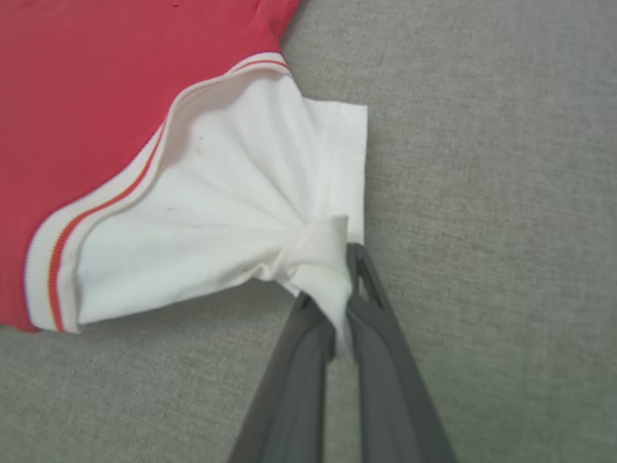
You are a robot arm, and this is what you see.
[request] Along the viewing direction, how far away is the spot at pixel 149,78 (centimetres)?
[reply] 19.9 centimetres
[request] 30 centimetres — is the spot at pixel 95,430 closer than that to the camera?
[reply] yes
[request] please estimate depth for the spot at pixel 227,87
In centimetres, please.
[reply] 17.6 centimetres
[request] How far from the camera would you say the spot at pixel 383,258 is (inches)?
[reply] 5.2 inches
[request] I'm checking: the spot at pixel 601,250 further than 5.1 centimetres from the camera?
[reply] yes
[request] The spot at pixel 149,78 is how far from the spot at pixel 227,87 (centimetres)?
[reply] 5.4 centimetres
